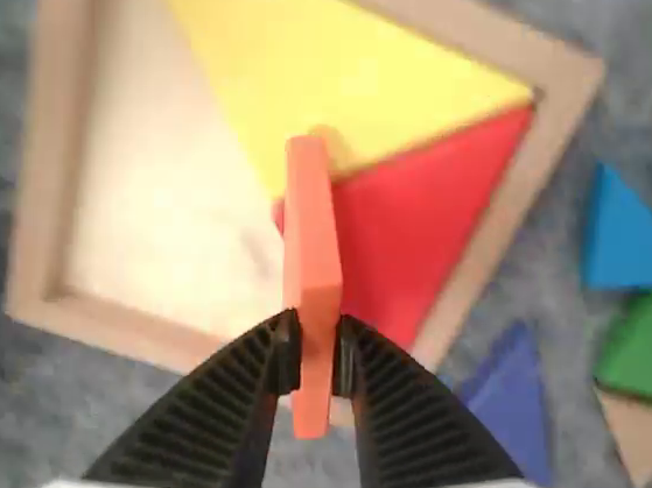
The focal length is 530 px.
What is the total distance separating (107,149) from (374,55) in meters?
0.071

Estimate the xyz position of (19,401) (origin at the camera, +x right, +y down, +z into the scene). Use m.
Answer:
(-0.099, 0.051, 0.174)

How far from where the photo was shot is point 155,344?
152 mm

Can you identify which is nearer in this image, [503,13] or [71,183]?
[503,13]

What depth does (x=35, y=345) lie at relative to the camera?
0.535 ft

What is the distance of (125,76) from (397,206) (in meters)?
0.073

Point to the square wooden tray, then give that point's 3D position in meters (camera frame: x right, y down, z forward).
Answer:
[551,163], at (0.054, -0.019, 0.126)

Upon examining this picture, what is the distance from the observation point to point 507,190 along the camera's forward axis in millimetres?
129

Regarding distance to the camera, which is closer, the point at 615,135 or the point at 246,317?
the point at 615,135

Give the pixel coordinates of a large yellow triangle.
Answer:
[330,70]

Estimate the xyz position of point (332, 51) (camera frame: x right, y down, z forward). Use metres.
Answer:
(0.002, -0.043, 0.117)

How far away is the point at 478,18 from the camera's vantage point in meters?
0.113

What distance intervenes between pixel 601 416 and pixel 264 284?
11.9cm

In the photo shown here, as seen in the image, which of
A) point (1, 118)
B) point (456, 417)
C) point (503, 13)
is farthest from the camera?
point (1, 118)

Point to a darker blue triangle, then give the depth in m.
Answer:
(510, 390), 0.159 m

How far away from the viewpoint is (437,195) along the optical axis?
12.8 cm

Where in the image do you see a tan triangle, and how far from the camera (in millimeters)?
(644, 432), 167 millimeters

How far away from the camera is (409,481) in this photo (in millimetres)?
80

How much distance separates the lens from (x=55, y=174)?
13.5 cm

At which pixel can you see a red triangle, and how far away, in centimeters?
(422, 223), 13.2 centimeters

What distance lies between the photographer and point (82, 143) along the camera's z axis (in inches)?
5.25

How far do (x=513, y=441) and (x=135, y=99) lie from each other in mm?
149
